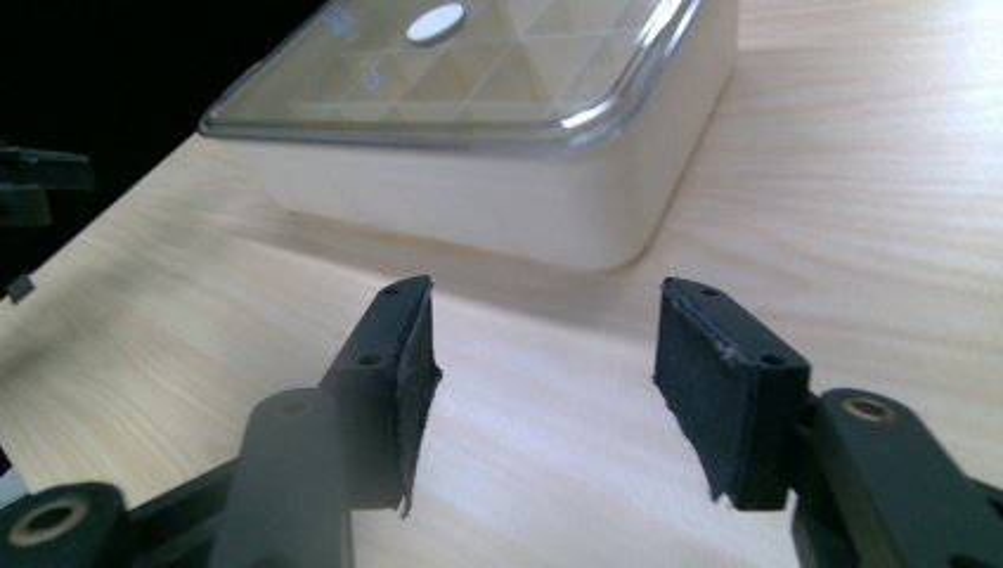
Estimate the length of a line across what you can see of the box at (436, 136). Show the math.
Real span ~ 29.4 cm
Edges: (202, 136), (699, 136)
Span in the image = 699 - 202 = 497 px
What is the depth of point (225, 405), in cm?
27.2
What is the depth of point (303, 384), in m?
0.259
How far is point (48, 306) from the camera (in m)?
0.428
